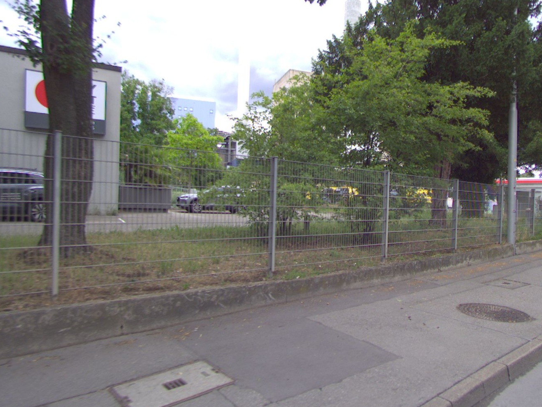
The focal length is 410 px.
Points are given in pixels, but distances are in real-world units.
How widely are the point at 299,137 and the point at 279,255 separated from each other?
3.04 m

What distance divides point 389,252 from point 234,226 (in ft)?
14.4

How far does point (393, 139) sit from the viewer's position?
26.9 feet

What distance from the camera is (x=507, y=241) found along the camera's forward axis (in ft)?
32.9

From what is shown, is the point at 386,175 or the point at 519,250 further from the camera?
the point at 519,250

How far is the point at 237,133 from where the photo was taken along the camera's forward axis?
829cm

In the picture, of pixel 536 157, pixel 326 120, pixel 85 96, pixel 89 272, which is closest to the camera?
pixel 89 272

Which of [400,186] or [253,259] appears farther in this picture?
[400,186]

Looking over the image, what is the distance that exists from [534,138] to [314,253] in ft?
47.0

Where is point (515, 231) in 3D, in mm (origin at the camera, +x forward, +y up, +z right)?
(10943, -761, 6910)

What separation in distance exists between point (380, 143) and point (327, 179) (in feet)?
7.43

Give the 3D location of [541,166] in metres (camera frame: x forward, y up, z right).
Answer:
(18.95, 1.77, 13.30)

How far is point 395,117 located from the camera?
819 centimetres

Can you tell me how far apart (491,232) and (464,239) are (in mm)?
689

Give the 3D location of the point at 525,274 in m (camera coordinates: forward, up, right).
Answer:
(7.65, -1.35, 5.03)

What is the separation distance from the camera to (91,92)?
5.67 meters

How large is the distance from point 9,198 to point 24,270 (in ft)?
3.90

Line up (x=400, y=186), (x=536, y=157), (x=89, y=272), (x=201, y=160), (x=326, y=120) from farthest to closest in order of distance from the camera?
(x=201, y=160) → (x=536, y=157) → (x=326, y=120) → (x=400, y=186) → (x=89, y=272)

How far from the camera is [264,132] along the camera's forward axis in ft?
32.0

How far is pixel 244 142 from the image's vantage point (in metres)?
9.80

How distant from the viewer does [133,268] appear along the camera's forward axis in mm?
5080

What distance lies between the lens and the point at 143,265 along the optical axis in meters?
5.38

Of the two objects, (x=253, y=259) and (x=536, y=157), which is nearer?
(x=253, y=259)
